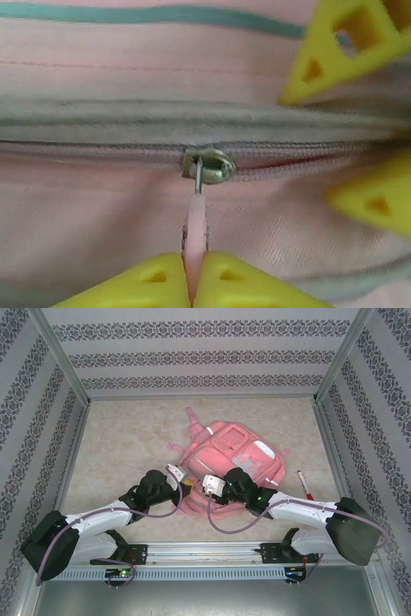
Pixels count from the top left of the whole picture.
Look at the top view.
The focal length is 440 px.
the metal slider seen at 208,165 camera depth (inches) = 4.3
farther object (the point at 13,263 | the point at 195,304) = point at 13,263
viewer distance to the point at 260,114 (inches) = 4.6
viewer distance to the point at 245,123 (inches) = 4.6
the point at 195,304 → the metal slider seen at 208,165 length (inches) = 1.7
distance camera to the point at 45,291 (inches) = 4.6
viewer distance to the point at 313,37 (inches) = 4.5
